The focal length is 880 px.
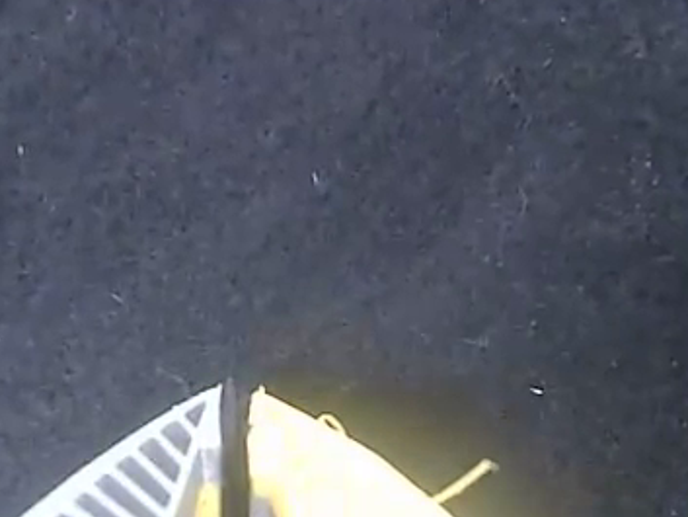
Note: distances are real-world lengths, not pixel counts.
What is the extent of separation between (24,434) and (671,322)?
0.101 metres

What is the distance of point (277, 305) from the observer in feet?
0.437

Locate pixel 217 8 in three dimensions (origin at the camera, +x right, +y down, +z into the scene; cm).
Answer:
(-1.8, -3.6, 13.0)

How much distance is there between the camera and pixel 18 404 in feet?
0.425

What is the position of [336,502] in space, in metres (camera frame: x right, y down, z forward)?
(-0.001, 0.028, 0.102)

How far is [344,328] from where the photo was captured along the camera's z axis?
0.135 meters

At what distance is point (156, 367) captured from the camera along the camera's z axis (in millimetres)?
132

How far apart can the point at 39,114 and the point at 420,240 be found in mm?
59

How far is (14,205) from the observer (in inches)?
5.05

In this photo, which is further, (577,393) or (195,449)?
(577,393)

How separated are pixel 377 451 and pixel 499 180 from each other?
0.046 m

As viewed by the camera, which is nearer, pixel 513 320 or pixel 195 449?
pixel 195 449

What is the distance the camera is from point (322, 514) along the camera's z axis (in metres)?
0.099

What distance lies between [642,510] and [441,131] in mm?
69

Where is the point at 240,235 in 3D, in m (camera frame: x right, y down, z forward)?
(-0.015, -0.003, 0.132)

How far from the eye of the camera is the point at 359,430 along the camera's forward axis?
0.136 metres

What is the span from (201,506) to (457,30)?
0.255ft

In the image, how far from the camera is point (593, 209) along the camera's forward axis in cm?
13.9

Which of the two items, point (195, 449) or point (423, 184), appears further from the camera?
point (423, 184)

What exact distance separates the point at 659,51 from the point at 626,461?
0.210 feet

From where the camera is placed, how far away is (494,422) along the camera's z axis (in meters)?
0.139
